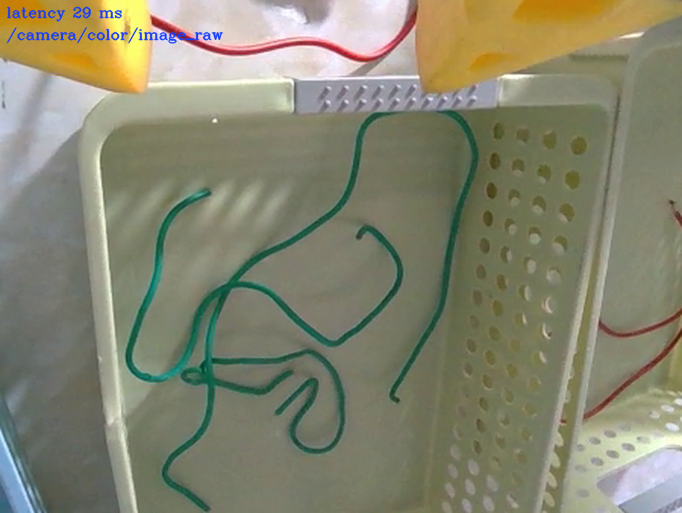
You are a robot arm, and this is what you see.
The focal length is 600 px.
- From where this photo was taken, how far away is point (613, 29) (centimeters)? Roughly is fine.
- ~8 cm
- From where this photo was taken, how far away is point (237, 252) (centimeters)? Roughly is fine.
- ~28 cm
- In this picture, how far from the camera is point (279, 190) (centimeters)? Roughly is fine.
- ~28 cm
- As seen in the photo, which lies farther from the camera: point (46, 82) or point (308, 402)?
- Point (308, 402)
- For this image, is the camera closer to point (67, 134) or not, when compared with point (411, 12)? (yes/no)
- Yes
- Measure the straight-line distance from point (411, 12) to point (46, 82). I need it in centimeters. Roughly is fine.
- ~17 cm
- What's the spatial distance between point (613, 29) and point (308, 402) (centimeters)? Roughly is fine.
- ~28 cm
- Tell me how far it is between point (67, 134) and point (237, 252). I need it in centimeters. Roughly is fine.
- ~9 cm
